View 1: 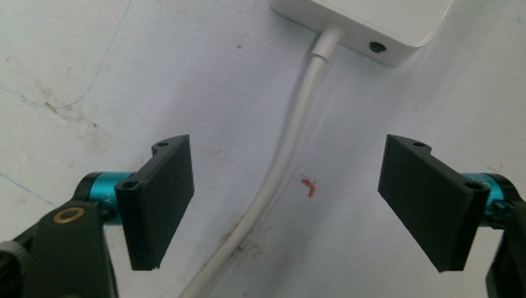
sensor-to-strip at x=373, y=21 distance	12.6 cm
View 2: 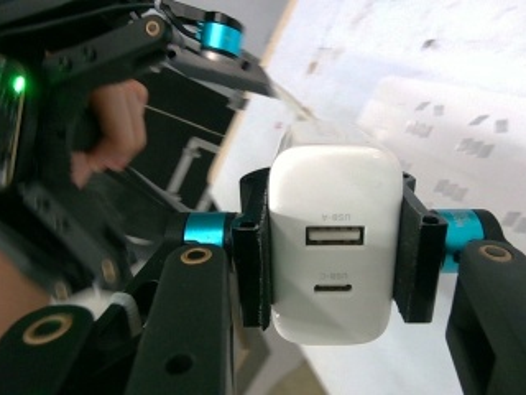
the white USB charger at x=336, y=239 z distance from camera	8.8 cm
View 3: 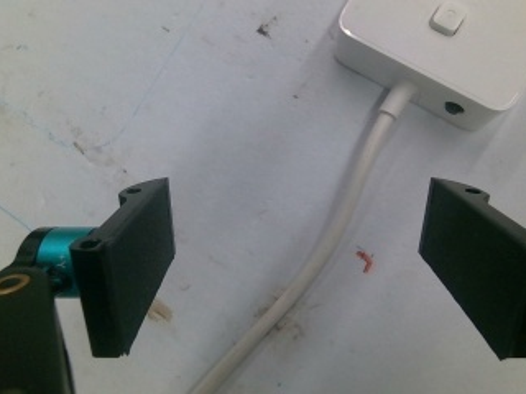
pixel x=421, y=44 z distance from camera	15.6 cm
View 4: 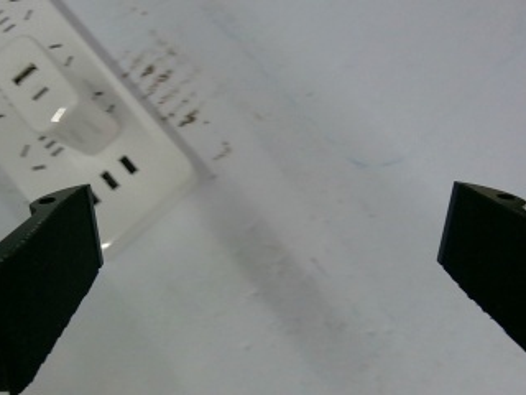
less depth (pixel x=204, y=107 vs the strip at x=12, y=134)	the strip at x=12, y=134
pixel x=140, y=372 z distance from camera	21.3 cm
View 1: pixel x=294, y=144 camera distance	15.7 cm
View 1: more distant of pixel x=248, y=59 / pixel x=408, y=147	pixel x=248, y=59
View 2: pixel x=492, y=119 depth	17.4 cm
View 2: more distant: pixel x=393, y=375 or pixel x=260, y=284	pixel x=393, y=375
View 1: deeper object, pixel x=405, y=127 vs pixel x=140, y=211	pixel x=405, y=127
